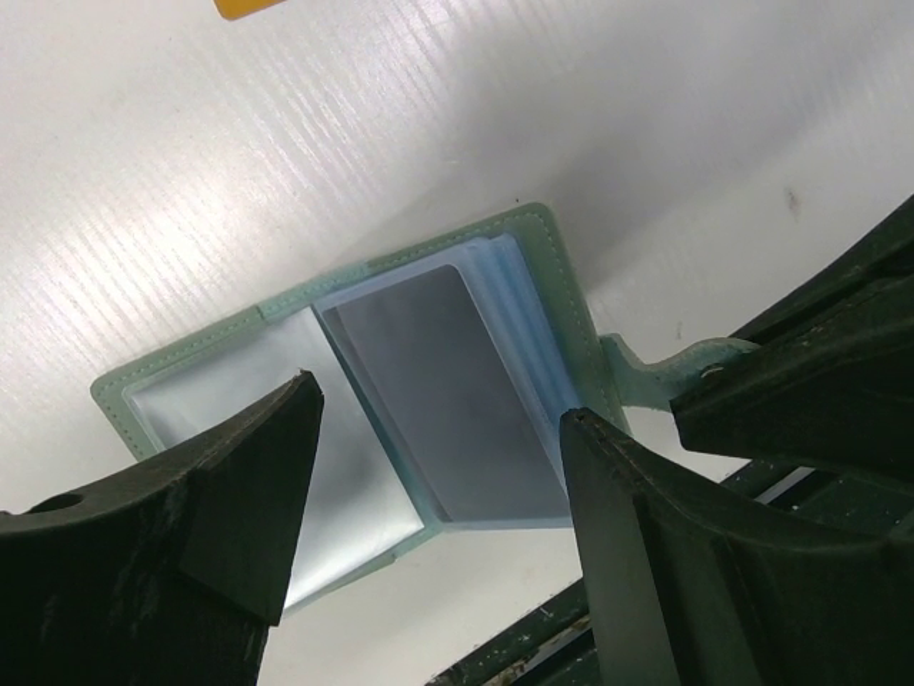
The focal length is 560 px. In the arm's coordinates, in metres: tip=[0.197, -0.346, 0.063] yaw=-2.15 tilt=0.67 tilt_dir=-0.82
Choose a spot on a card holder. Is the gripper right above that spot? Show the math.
Card holder: pixel (449, 349)
Spot straight below the gripper: (426, 396)
Gap right in the image ≈ 0.006 m
Gap up in the image ≈ 0.016 m
Image right, in the arm's axes = (cos(yaw), sin(yaw)) = (cos(-2.15), sin(-2.15)) = (-0.547, -0.837)
Image up, in the arm's axes = (-sin(yaw), cos(yaw)) = (0.837, -0.547)
Move = gap right · image right + gap up · image up = 0.006 · (-0.547, -0.837) + 0.016 · (0.837, -0.547) = (0.010, -0.014) m
Target = tip + move = (0.197, -0.346) + (0.010, -0.014) = (0.207, -0.360) m
Length of the move = √(0.010² + (-0.014)²) = 0.017 m
Lined up (within 0.02 m)? 0.017 < 0.02, so yes
